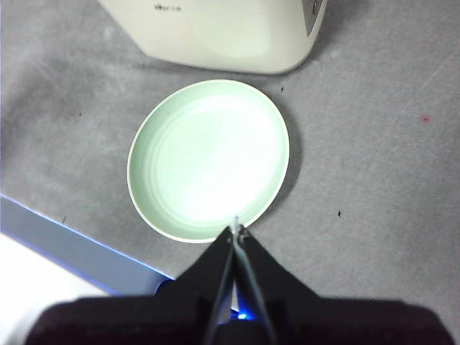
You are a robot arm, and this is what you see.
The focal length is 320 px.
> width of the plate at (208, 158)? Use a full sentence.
For the plate at (208, 158), the width is 19.4 centimeters.
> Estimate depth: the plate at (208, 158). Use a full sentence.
The scene depth at the plate at (208, 158) is 38.9 centimeters.
